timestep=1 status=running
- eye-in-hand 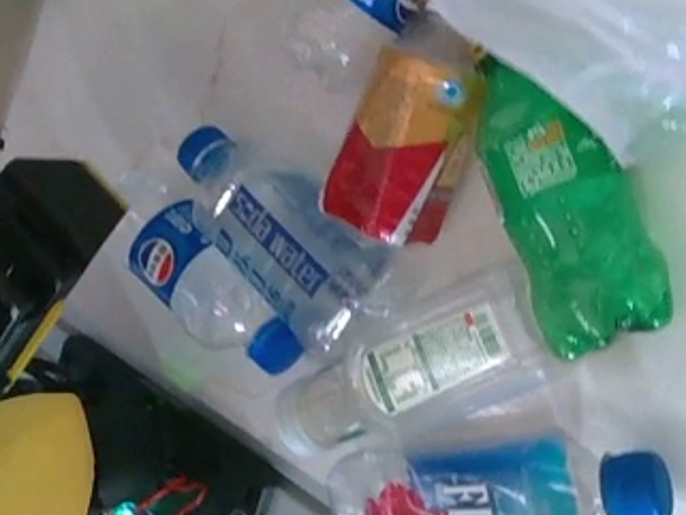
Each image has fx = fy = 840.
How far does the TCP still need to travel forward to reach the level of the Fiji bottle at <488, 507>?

About 18.7 cm

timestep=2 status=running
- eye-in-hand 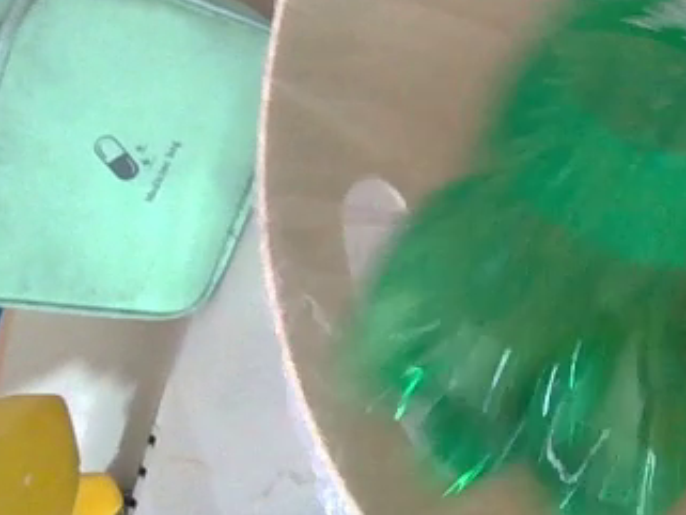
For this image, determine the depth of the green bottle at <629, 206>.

About 15.9 cm

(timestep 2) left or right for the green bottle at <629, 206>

Right

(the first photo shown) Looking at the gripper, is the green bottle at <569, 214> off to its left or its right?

Right

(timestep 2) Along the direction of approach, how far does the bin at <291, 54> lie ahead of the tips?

About 13.9 cm

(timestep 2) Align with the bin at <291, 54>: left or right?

Left

